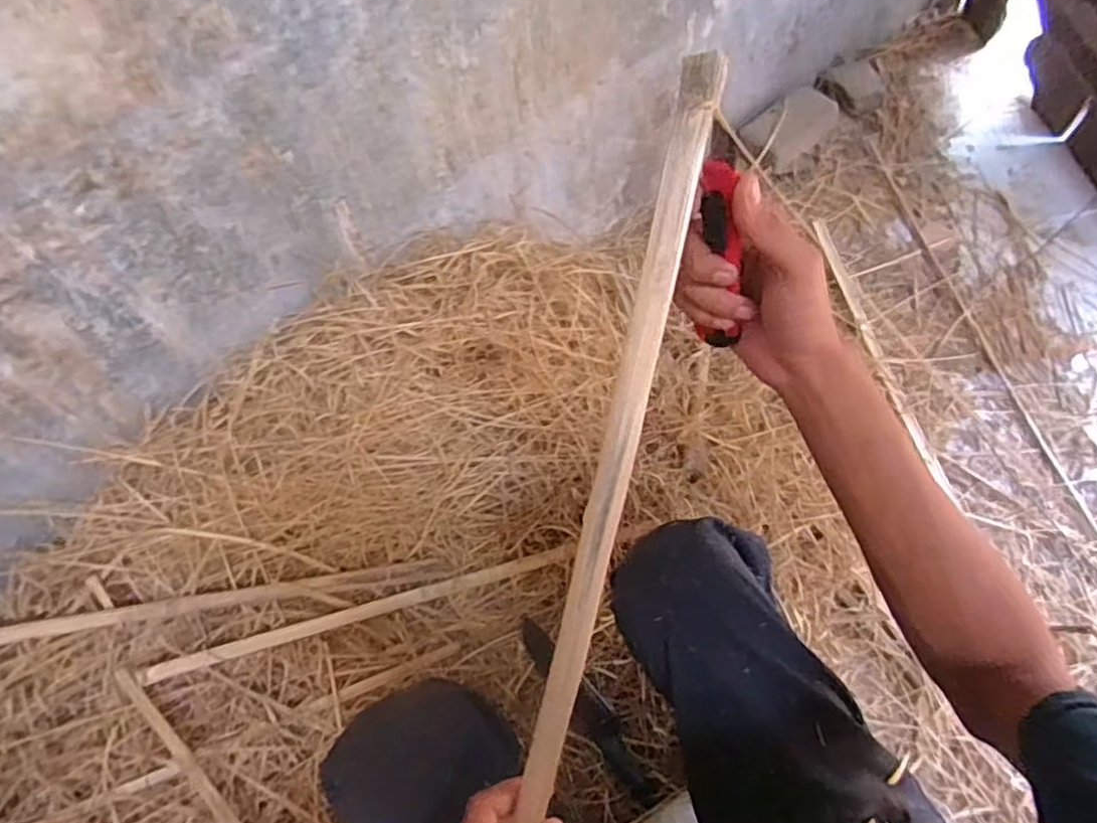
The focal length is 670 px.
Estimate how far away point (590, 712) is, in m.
0.868
